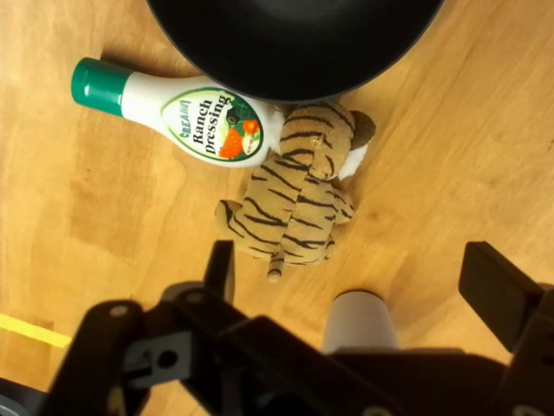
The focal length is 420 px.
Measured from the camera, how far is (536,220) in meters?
0.348

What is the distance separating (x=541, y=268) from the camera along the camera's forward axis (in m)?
0.371

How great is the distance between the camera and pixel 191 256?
0.410 m

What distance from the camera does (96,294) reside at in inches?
17.85

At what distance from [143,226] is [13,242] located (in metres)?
0.149

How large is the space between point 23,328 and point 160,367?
0.480m

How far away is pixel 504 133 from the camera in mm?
315

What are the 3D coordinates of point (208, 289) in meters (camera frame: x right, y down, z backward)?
(-0.019, 0.023, -0.119)

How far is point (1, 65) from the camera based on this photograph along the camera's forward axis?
1.096 feet

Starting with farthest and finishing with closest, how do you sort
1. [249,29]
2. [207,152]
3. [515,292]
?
[207,152], [249,29], [515,292]

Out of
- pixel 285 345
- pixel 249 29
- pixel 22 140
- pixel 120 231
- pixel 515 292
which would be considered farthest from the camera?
pixel 120 231

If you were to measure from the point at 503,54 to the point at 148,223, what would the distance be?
316mm

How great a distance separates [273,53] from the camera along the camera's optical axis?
28.3 centimetres

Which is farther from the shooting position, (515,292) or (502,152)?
(502,152)

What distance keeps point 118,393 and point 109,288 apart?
0.395 meters

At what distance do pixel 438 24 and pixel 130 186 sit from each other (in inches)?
10.90

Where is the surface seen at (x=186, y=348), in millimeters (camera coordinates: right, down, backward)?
(-25, 38, -113)

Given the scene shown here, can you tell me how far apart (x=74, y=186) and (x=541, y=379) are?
389mm

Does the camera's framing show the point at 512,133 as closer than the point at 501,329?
No

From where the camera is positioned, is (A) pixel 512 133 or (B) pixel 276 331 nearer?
(B) pixel 276 331

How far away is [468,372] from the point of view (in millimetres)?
90

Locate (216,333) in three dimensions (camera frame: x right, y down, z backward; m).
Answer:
(-0.014, 0.029, -0.097)

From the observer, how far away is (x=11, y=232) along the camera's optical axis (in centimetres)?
42.2
